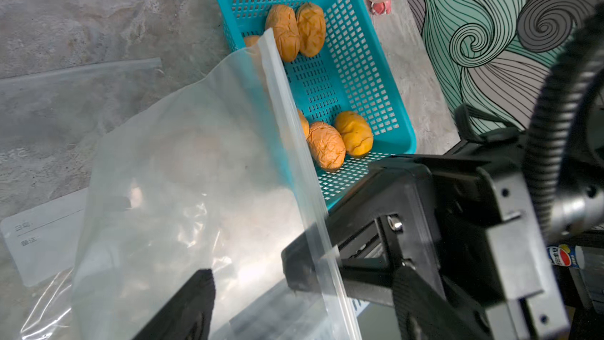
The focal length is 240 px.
<question>How far forward must the end effector still travel before its fingertips draw even with the teal basket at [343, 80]?
Options: 43 cm | 20 cm | 10 cm | 91 cm</question>
<answer>43 cm</answer>
<question>Is the teal basket leftward or rightward of the gripper?
Options: left | right</question>
<answer>right</answer>
